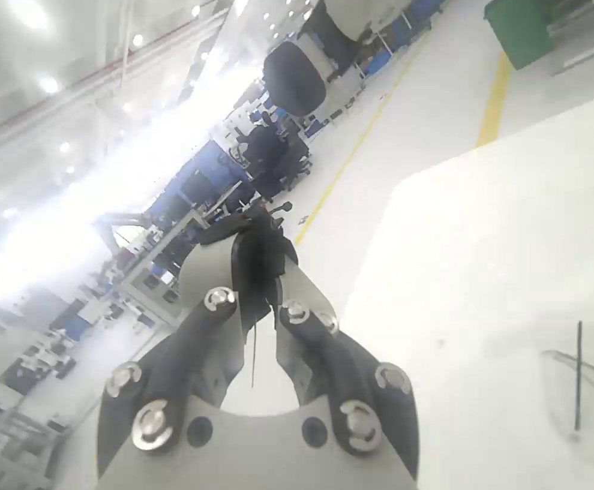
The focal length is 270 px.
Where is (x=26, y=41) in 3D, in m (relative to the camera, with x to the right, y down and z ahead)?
(-6.712, -5.056, 5.689)

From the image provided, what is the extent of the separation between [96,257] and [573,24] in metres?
9.540

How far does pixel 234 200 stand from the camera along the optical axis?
3665 mm

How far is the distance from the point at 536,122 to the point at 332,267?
1.413m

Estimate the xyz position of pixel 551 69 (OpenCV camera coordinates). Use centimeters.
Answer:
(159.3, -112.0, 193.1)

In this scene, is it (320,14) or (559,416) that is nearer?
(320,14)

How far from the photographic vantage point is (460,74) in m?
3.010

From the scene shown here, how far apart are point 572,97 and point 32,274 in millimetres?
10253

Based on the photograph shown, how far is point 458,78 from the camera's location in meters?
2.964

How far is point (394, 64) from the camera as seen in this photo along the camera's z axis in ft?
18.999

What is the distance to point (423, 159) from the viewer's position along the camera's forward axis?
224.5 centimetres

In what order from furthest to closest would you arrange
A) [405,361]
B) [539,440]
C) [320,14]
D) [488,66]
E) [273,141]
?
[273,141]
[488,66]
[405,361]
[539,440]
[320,14]

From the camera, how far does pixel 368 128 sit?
3924mm

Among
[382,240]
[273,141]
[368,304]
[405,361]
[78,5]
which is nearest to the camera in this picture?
[405,361]

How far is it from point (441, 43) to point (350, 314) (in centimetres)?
548.4

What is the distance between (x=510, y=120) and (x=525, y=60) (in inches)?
28.50

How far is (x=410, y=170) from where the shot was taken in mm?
2262

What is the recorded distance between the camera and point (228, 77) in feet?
27.917

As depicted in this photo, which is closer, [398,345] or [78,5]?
[398,345]

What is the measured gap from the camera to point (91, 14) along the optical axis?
20.713 ft

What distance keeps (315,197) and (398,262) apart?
292.2 cm

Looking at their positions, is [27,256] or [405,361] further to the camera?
[27,256]

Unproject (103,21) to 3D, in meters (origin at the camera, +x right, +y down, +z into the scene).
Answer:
(-5.374, -6.182, 6.649)
